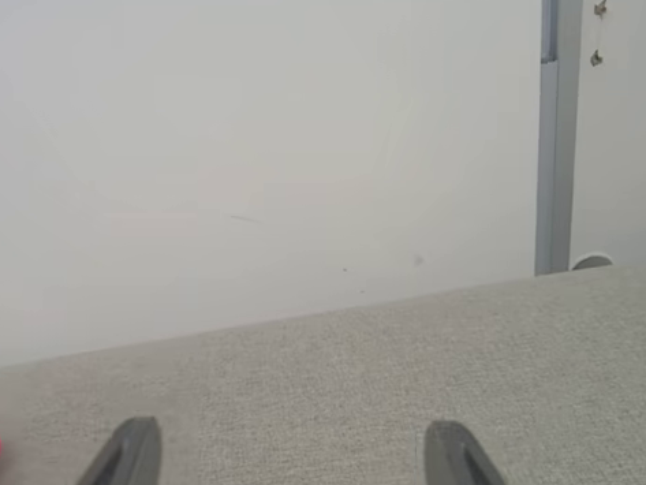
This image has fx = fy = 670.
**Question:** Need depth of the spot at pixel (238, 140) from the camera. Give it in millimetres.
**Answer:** 535 mm.

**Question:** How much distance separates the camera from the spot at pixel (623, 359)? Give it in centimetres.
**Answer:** 32.5 cm.

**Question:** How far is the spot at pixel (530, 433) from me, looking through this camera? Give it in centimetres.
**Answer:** 27.8 cm.

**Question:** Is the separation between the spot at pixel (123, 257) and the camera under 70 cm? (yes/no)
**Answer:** Yes.

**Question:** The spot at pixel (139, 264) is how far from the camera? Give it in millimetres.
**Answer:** 558 mm.

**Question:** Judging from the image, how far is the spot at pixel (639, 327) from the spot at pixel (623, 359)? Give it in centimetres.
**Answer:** 3.5 cm.

